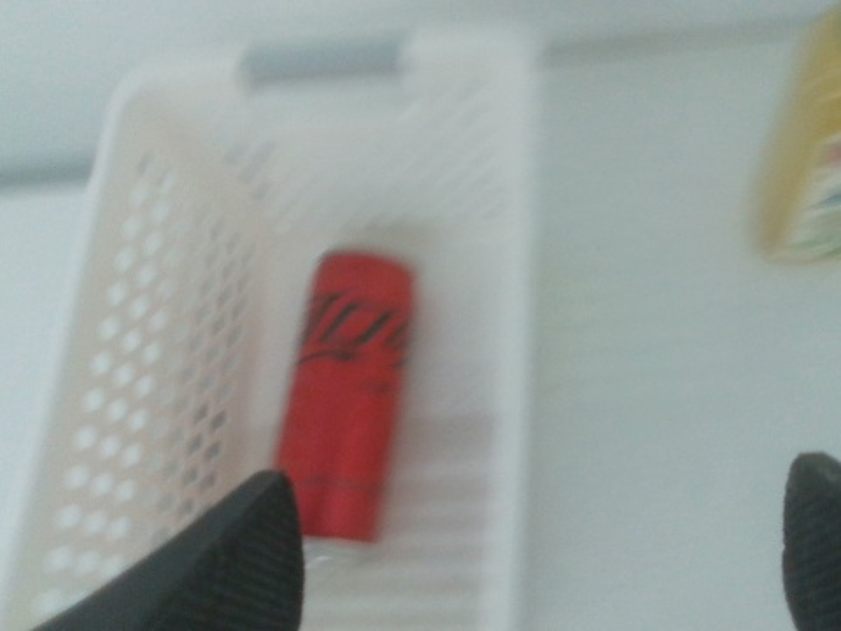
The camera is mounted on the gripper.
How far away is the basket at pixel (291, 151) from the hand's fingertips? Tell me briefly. Measured from the fingertips, the basket is 0.312 metres away.
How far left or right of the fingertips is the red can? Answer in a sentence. Measured left/right from the fingertips, the red can sits 0.081 metres left.
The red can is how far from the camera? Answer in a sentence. From the viewpoint of this photo, the red can is 0.356 metres away.
